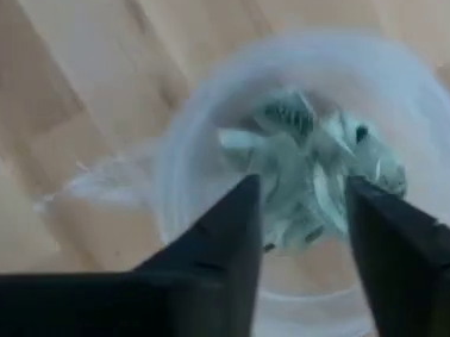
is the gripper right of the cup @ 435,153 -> No.
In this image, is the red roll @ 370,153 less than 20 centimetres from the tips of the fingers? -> I can't find the red roll in this picture.
